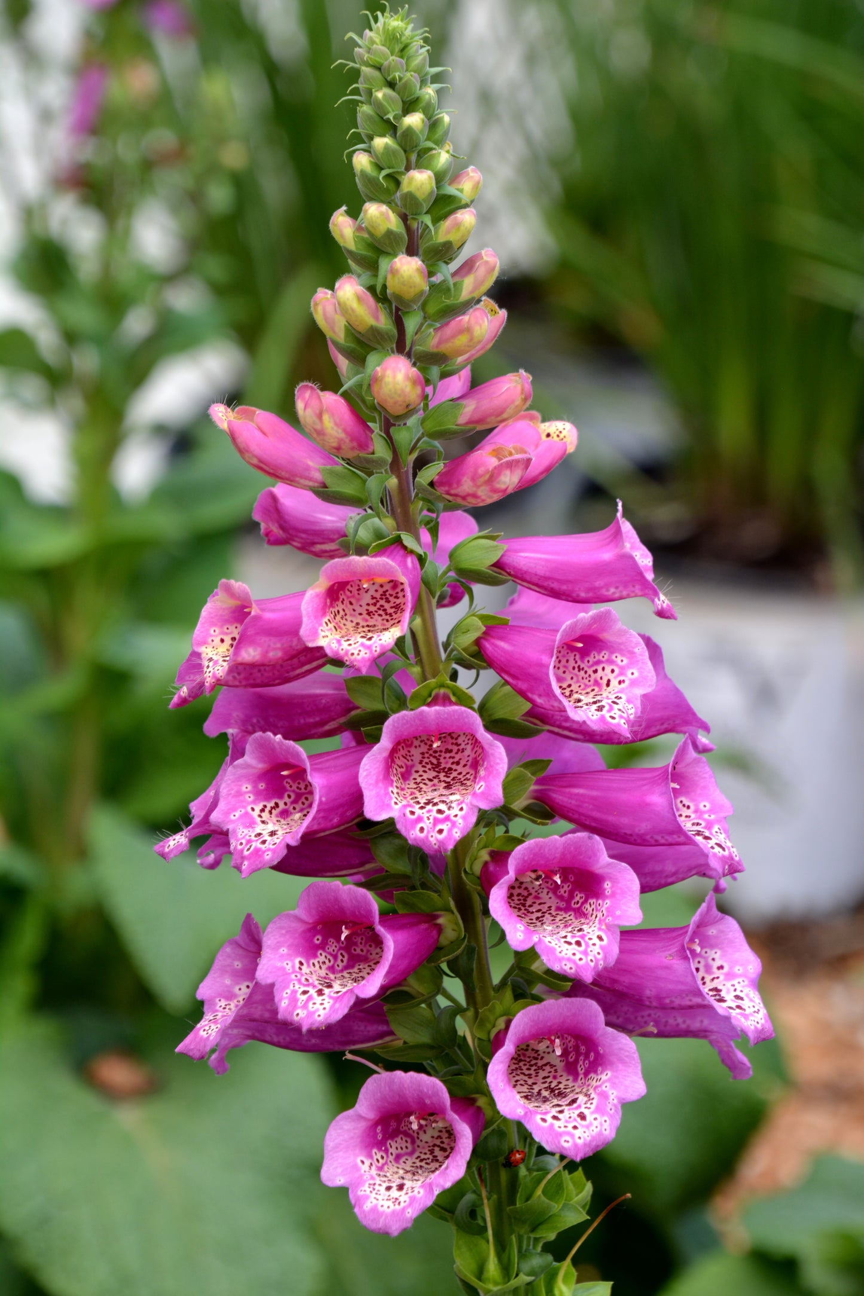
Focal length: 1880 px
[request] Please report the distance between the lens and the drooping flower bell @ 687,986. Say it as you would aloud.
[reply] Forty-six centimetres.
[request] Distance from camera to the magenta petal @ 586,567: does it exceed 90 centimetres?
[reply] Nope.
[request] What is the distance between the camera and the flower lip @ 565,1076? Say it as you would aloud.
[reply] Forty-five centimetres.
